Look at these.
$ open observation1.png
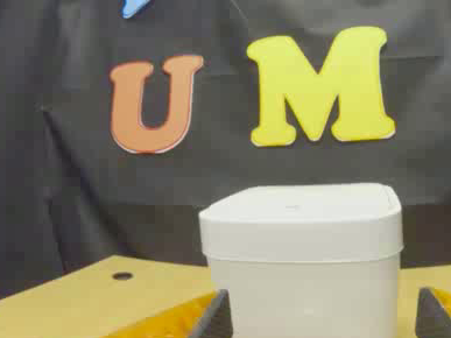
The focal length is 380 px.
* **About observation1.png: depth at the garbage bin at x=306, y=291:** 34 cm
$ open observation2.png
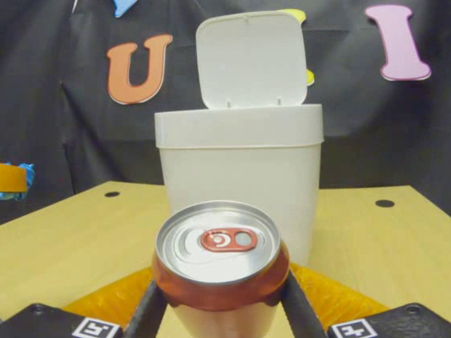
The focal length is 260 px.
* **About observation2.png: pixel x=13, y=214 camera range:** 80 cm
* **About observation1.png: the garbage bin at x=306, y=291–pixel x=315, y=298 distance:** 1 cm
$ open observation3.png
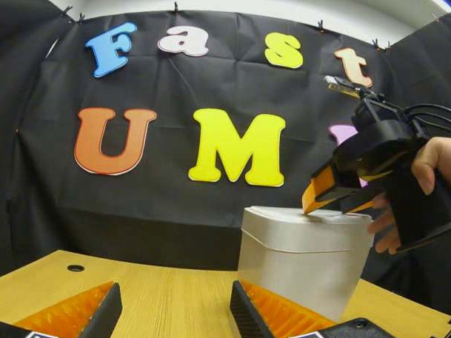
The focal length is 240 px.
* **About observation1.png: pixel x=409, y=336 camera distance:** 50 cm
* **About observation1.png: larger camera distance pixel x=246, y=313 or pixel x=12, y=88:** Pixel x=12, y=88
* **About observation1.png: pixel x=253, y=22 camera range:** 91 cm
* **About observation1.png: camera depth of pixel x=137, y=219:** 107 cm
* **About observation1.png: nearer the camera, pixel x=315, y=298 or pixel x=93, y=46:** Pixel x=315, y=298
